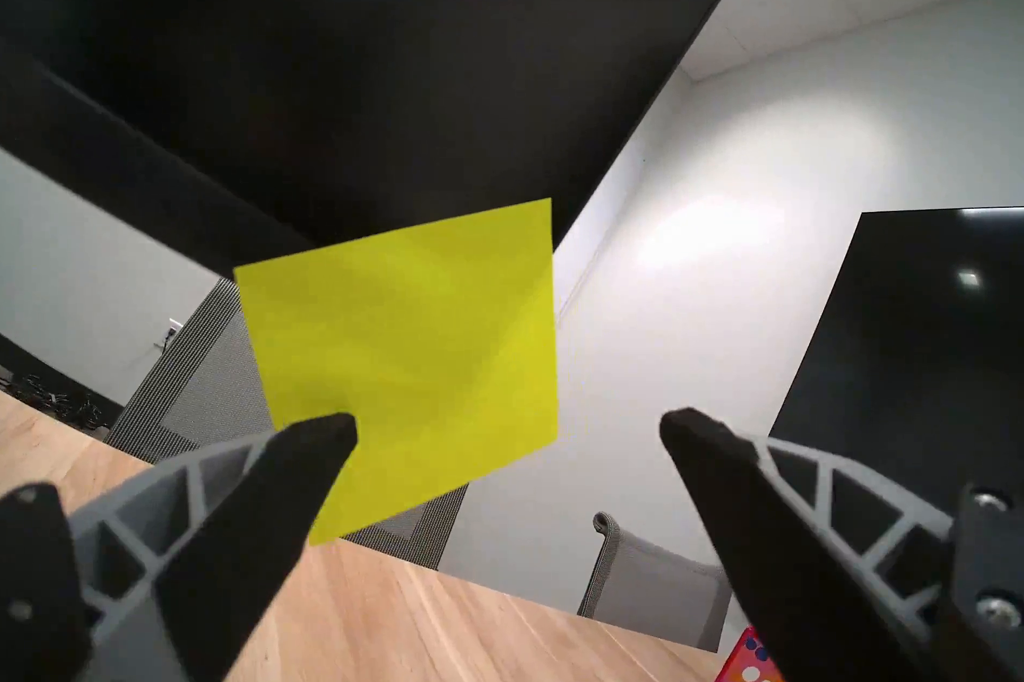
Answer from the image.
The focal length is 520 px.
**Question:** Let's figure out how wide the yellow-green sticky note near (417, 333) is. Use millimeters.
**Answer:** 74 mm

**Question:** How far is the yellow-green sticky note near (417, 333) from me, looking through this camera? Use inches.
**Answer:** 4.8 in

